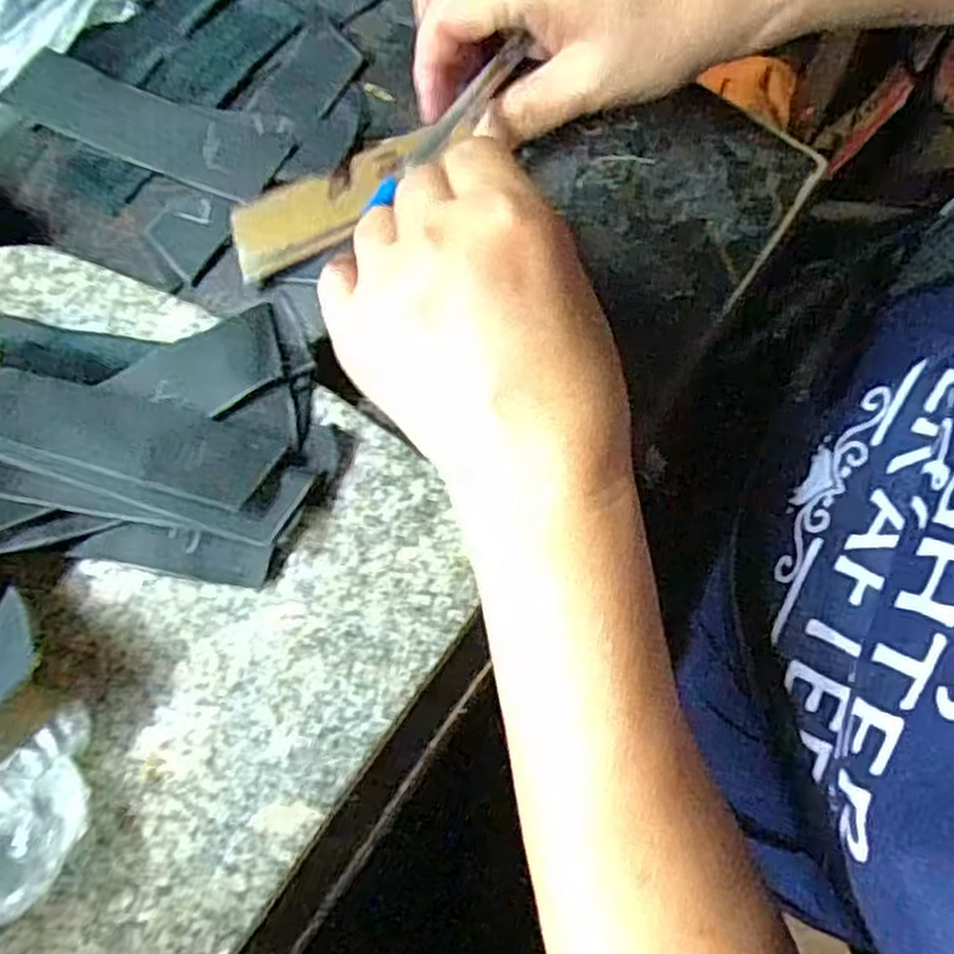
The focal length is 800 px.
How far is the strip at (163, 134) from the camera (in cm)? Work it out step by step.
Edge pixels: (14, 81), (277, 170)
True span ≈ 11.4 cm
Span in the image = √((277 − 14)² + (170 − 81)²) = 278 px
Depth = focal length × true span / span in the image = 800 × 11.4 / 278 = 32.8 cm
